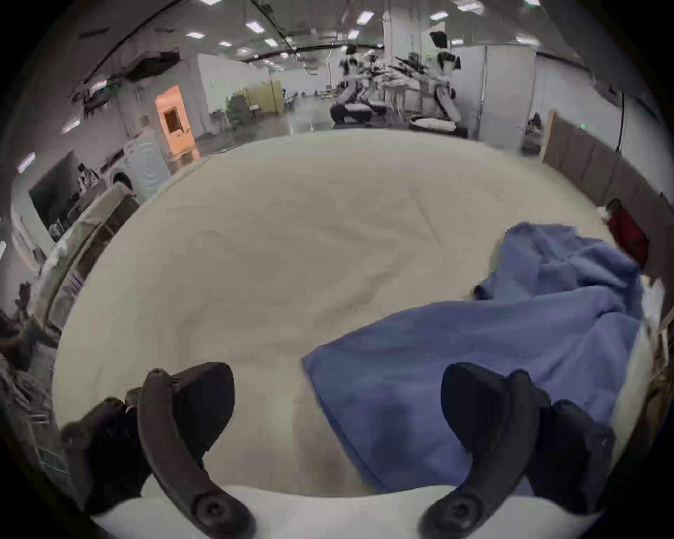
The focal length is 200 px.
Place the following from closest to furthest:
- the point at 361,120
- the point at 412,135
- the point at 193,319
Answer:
the point at 193,319, the point at 412,135, the point at 361,120

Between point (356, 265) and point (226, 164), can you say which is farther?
point (226, 164)

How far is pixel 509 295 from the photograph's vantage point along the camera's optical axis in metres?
0.160

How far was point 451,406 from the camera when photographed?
0.225 feet

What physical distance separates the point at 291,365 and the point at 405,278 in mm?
129

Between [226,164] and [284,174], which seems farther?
[226,164]

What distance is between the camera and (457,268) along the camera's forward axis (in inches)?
7.48

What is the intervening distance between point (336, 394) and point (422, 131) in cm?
252.8

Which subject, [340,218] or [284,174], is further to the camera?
[284,174]

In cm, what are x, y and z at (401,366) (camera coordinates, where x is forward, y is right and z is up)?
(12.9, 4.6, -6.9)

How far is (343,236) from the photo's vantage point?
0.768ft

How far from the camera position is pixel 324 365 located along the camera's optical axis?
5.29 inches

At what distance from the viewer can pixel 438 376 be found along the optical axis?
121mm

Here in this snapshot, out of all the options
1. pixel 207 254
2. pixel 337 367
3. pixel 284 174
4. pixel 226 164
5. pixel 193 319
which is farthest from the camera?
pixel 226 164

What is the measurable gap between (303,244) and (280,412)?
0.572ft

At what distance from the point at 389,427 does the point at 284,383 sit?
0.080 meters

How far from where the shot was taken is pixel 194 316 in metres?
0.170

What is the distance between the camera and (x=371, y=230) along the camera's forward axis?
239 mm

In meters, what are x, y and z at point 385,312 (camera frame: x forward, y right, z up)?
(0.164, 0.041, -0.036)

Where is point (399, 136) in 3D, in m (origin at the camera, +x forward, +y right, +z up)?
(0.612, 0.232, 0.498)

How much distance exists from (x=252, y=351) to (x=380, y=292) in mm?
122

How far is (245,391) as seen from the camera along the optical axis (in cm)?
12.3
